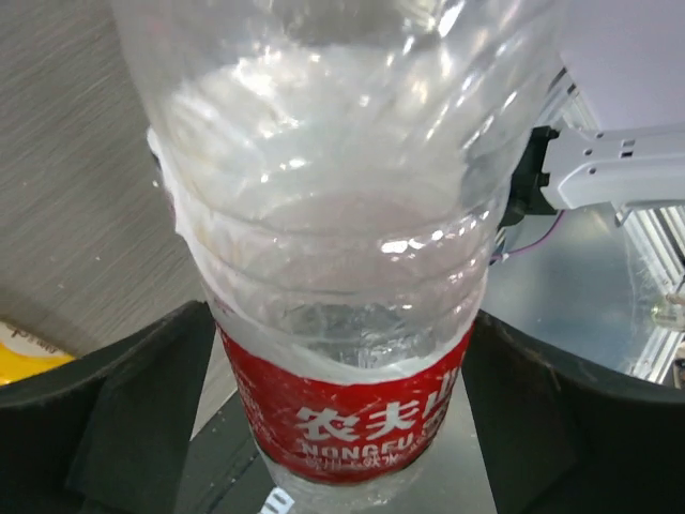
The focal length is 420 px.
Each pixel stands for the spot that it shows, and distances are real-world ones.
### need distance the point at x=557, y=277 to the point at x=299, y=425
About 24.4 inches.

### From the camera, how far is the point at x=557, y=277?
Close to 24.5 inches.

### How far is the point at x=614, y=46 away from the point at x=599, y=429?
Best guess: 27.4 inches.

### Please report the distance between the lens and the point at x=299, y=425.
3.8 inches from the camera.

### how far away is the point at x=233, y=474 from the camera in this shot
Its depth is about 15.7 inches.

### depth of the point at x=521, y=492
That's 3.8 inches.

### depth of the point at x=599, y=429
Its depth is about 2.7 inches.

